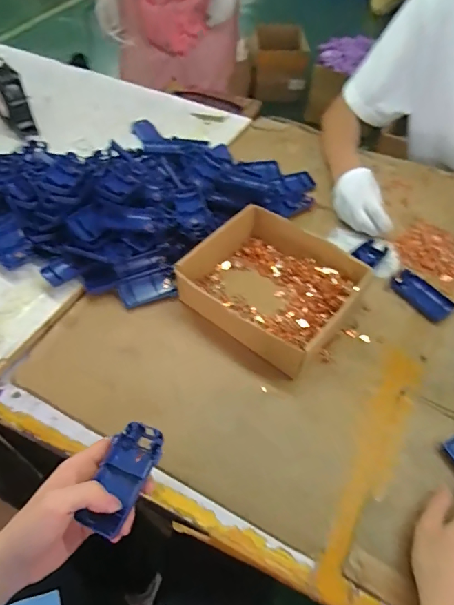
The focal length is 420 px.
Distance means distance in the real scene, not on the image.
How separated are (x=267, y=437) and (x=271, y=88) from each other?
2.125 meters

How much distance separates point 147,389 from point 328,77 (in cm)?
193.0

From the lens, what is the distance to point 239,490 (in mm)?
478

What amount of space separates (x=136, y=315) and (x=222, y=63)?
1.260 metres

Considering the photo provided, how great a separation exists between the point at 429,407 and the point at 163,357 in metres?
0.345

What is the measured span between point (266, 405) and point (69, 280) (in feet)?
1.090

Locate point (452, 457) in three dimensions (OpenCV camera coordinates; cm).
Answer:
(25.7, 17.7, 47.7)

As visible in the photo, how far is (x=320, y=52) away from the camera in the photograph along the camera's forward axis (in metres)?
2.003

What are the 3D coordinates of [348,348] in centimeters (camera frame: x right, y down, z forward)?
(16.5, 6.3, 57.1)

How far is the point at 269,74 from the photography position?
2195 mm

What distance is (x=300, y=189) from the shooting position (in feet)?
2.558

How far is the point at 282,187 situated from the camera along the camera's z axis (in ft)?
2.578

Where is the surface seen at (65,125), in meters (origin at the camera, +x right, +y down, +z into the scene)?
(-0.342, -0.371, 0.900)

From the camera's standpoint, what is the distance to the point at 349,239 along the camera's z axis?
2.311 ft

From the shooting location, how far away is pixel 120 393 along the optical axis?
55.1 centimetres

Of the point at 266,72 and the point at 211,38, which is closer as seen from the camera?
the point at 211,38

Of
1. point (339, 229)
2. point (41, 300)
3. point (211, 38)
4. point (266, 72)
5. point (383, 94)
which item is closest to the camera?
point (41, 300)

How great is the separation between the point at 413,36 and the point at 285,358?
618 millimetres

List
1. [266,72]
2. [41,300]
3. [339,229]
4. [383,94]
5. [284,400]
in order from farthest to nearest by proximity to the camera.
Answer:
[266,72] > [383,94] > [339,229] > [41,300] > [284,400]

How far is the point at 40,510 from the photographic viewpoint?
311 mm

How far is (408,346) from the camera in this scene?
57.9 centimetres

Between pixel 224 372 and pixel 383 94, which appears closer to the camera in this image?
pixel 224 372

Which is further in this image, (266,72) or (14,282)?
(266,72)
